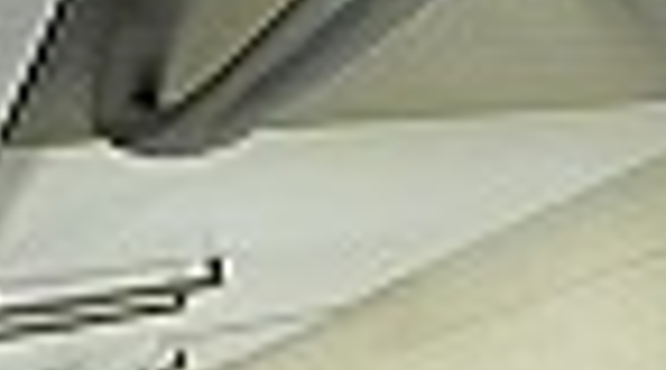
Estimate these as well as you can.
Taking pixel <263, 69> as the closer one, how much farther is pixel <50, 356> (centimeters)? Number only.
100.4
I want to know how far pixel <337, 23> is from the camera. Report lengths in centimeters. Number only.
22.8
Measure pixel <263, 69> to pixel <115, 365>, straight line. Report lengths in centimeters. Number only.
138.2
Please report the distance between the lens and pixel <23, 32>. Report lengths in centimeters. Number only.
30.0
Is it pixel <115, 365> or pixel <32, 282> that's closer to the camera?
pixel <32, 282>
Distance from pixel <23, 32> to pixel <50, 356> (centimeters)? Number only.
105.0
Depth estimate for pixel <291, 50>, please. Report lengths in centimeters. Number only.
24.7
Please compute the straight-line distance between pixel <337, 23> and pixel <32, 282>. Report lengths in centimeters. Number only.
63.8
